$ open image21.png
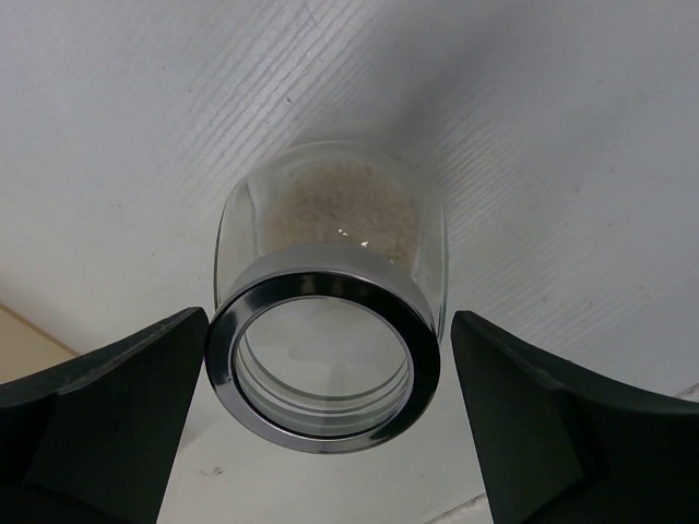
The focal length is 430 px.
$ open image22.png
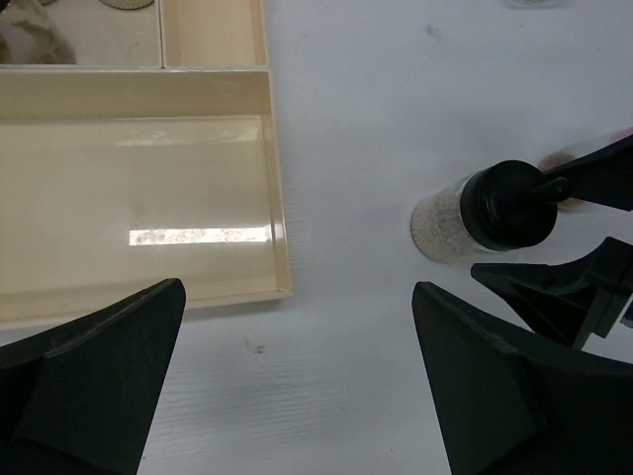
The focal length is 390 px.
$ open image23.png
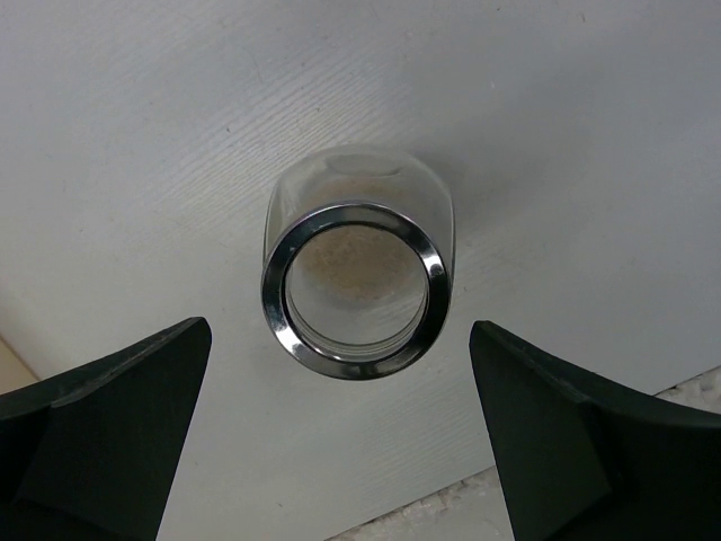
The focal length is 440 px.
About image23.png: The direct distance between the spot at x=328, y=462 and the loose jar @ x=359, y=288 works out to 126 millimetres.
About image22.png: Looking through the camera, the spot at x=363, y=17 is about 379 millimetres away.
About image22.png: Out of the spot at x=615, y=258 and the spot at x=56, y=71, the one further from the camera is the spot at x=56, y=71.
